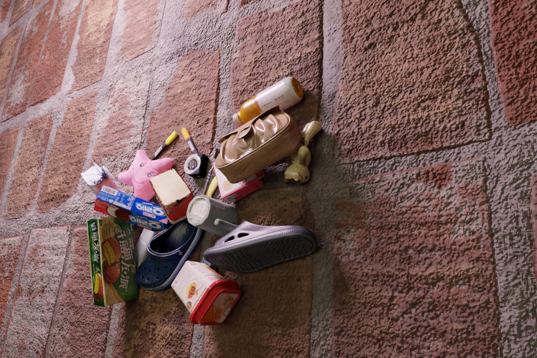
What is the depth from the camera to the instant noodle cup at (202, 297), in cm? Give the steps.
Opposite edges: (174, 279), (230, 312)
Real size across the line of sight ≈ 15.0 cm
Size in pixels = √((230 − 174)² + (312 − 279)²) = 65 px
Focal length ≈ 460 px
Depth = focal length × real size / size in pixels = 460 × 15.0 / 65 = 106.2 cm
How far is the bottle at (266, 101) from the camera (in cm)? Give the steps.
Opposite edges: (234, 121), (301, 85)
Real size across the line of sight ≈ 19.0 cm
Size in pixels = √((301 − 234)² + (121 − 85)²) = 76 px
Depth = focal length × real size / size in pixels = 460 × 19.0 / 76 = 115.0 cm
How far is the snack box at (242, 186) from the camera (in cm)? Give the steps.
Opposite edges: (217, 185), (263, 185)
Real size across the line of sight ≈ 11.4 cm
Size in pixels = 263 − 217 = 46 px
Depth = focal length × real size / size in pixels = 460 × 11.4 / 46 = 114.0 cm
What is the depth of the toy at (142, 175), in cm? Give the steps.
Opposite edges: (167, 157), (141, 198)
Real size across the line of sight ≈ 14.7 cm
Size in pixels = √((167 − 141)² + (198 − 157)²) = 49 px
Depth = focal length × real size / size in pixels = 460 × 14.7 / 49 = 138.0 cm
